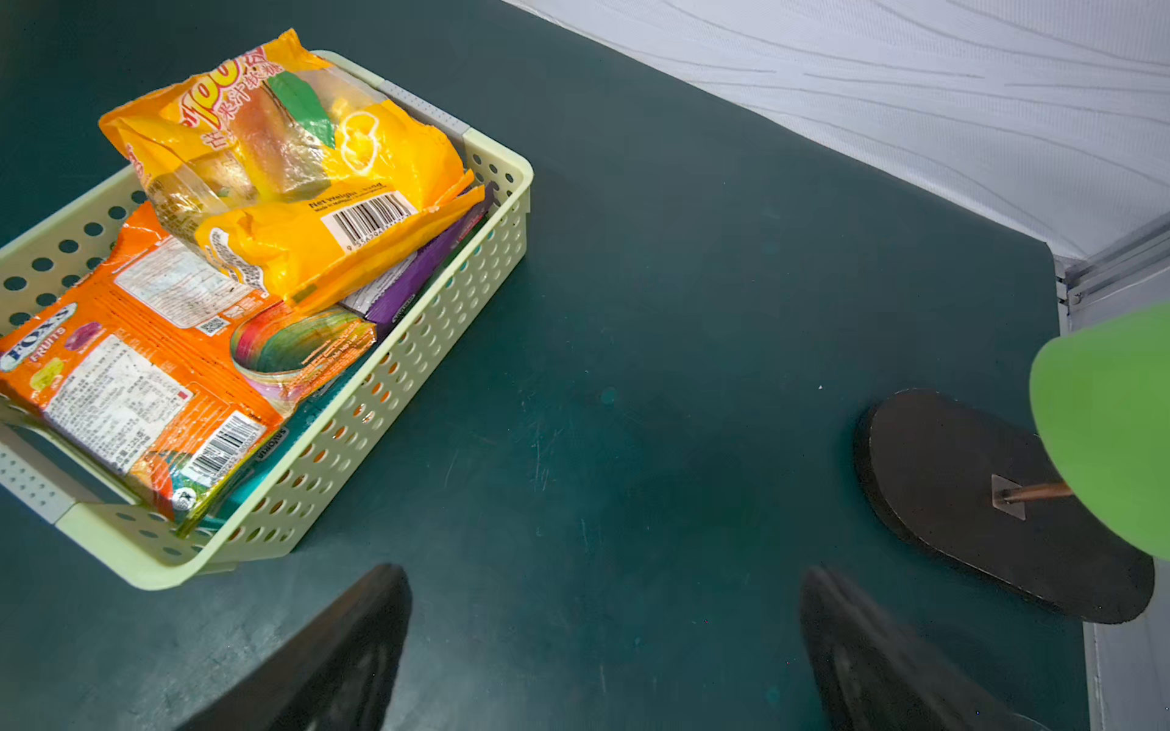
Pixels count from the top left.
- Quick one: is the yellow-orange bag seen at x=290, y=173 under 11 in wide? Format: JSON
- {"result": true}
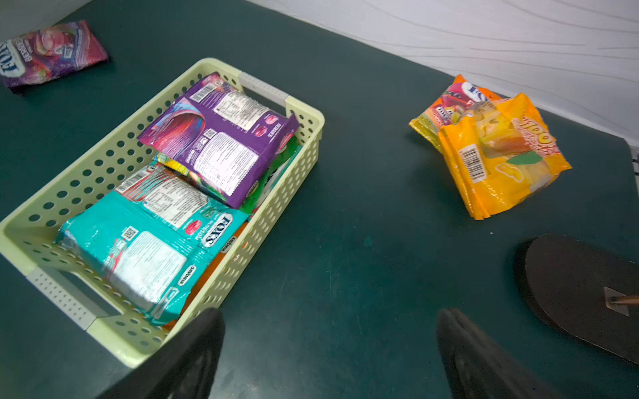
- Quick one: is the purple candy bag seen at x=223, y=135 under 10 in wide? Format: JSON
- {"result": true}
